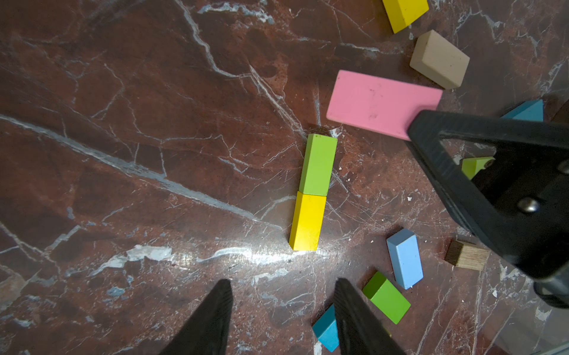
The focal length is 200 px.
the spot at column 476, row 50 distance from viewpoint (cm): 22.7
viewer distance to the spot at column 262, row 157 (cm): 17.2
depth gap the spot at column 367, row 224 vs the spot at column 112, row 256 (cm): 6.9
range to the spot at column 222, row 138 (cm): 16.0
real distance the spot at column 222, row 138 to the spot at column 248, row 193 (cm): 4.8
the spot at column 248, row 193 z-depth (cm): 17.4
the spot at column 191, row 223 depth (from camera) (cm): 16.3
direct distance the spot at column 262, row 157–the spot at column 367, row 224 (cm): 13.5
